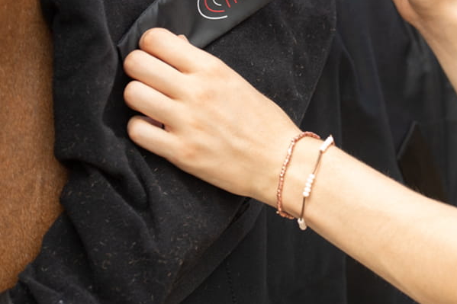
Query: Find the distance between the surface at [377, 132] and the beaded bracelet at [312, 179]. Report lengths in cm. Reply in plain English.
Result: Roughly 14.4 centimeters in a straight line.
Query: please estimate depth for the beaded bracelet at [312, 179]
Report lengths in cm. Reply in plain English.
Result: Maybe 78.6 centimeters.
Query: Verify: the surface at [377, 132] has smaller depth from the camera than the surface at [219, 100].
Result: No
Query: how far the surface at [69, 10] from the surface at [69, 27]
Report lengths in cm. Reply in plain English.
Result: About 1.1 centimeters.
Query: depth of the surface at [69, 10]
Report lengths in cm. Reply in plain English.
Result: It's about 74.7 centimeters away.
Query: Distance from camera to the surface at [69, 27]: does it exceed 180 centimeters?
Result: No
